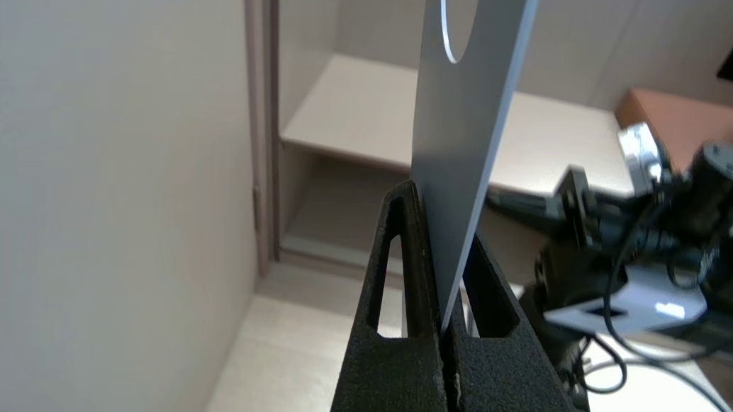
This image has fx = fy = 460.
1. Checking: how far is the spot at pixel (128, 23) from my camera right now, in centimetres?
It's 49.7 centimetres away.
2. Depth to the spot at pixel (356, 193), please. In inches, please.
Roughly 59.2 inches from the viewpoint.
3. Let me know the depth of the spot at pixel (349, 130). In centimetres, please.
110.8 centimetres.
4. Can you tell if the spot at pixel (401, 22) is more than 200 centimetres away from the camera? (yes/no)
no
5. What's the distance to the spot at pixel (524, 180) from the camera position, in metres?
Approximately 1.035 metres.
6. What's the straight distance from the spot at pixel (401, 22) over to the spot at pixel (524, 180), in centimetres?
It comes to 59.2 centimetres.
